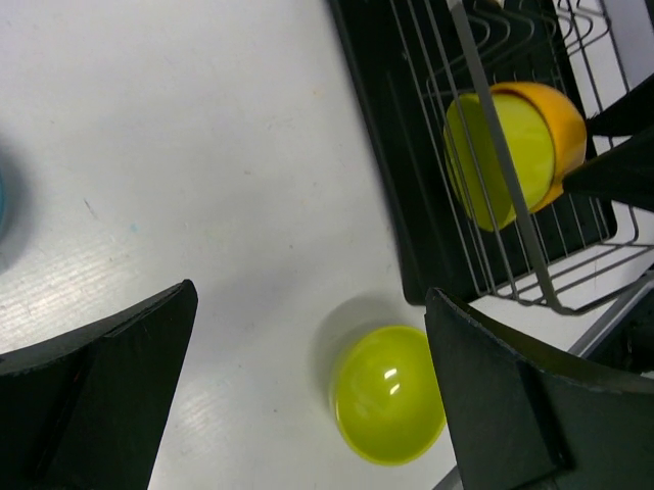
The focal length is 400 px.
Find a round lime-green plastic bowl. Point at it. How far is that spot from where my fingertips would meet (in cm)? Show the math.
Where the fingertips would meet: at (309, 295), depth ≈ 14.9 cm
Round lime-green plastic bowl: at (386, 402), depth ≈ 35.9 cm
Forward = object depth - fingertip depth = 35.9 - 14.9 = 21.0 cm
Right of the fingertips ≈ 6.1 cm
Down from the fingertips ≈ 12.2 cm
Straight-line distance = √(forward² + right² + down²) = √(21.0² + 6.1² + 12.2²) = 25.0 cm
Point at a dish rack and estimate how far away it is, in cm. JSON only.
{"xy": [529, 249], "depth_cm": 28.0}
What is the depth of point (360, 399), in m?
0.347
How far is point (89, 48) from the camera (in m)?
0.312
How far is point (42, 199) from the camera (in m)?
0.289
